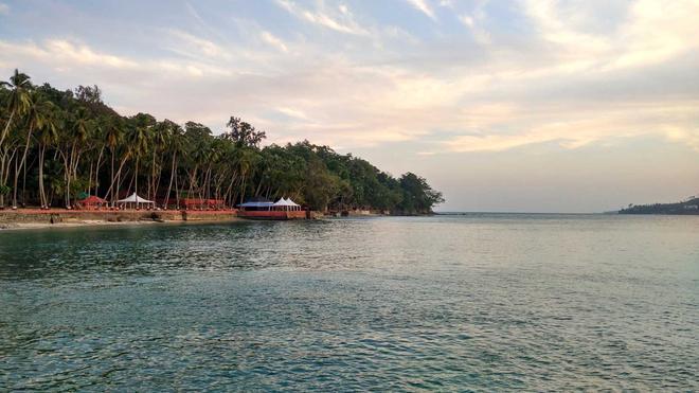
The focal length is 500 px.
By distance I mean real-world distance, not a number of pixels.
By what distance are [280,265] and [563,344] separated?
22502 millimetres

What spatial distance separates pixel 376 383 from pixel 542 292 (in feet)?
50.9

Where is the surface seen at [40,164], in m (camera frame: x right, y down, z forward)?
(-46.89, -4.83, 75.69)

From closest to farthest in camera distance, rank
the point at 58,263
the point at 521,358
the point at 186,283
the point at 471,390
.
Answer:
1. the point at 471,390
2. the point at 521,358
3. the point at 186,283
4. the point at 58,263

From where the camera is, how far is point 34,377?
11.7 m

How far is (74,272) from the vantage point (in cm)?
2853

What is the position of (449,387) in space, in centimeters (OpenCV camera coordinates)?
(234, 446, 1166)

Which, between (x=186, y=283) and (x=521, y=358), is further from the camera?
(x=186, y=283)

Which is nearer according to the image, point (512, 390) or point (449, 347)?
point (512, 390)

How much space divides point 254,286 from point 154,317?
7566 mm

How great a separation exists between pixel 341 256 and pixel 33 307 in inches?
962

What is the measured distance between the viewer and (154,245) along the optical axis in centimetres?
4756

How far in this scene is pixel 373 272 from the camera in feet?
103

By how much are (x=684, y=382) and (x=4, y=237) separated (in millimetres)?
57391

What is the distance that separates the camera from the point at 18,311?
60.6ft

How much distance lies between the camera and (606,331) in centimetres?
1706

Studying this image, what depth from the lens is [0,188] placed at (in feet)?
220

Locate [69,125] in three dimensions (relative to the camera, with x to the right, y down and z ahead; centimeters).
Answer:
(-4399, -1114, 7825)

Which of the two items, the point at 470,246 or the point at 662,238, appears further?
the point at 662,238

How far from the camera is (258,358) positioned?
13.6 metres

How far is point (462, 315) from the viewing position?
62.8ft

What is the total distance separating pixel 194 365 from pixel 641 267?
34151 mm

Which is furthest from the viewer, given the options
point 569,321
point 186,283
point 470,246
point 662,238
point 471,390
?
point 662,238
